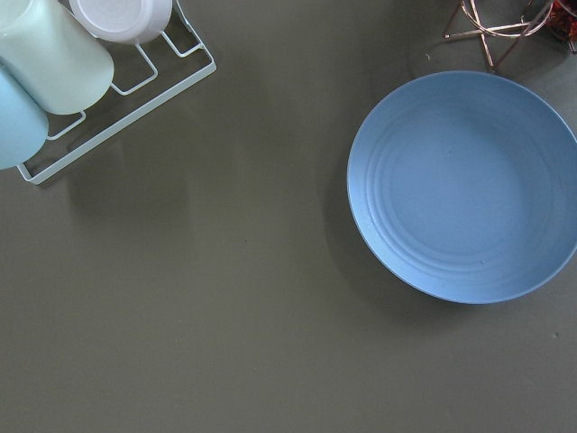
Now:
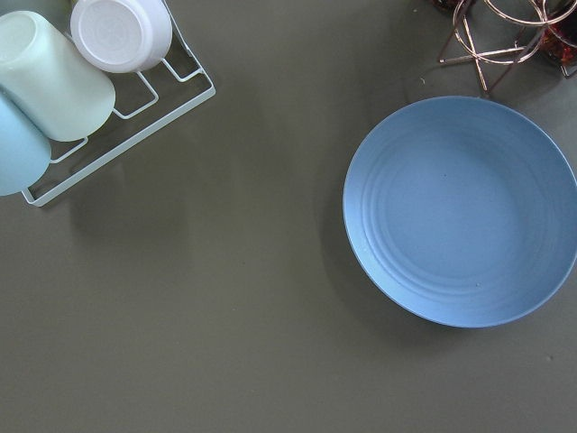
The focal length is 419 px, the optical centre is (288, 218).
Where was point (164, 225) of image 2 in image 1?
[164, 204]
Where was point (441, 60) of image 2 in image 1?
[446, 36]
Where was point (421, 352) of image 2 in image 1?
[426, 330]
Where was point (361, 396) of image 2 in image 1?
[366, 374]
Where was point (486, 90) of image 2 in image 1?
[492, 66]
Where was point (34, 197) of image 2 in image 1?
[31, 174]
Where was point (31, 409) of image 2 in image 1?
[30, 390]
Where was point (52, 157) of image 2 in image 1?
[50, 133]
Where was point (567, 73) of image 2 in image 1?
[574, 49]
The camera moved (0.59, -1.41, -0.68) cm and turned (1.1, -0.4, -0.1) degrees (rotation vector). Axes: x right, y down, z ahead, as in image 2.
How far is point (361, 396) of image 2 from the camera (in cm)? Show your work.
Same point in image 1: (366, 374)
Lens distortion: small
With the camera's turn undone = (366, 374) rotated by (-1.1, 0.4, 0.1) degrees = (369, 384)
Parallax in y = 384 - 396 = -12 px
Pixels from centre = 384 - 218 = 166 px
Depth = (focal length * move down - pixels from centre * move ahead) / parallax = (419 * (-1.41) - 166 * (-0.68)) / (-12) = (-590.79 - (-112.88)) / (-12) = -477.91 / (-12) = 39.8 cm
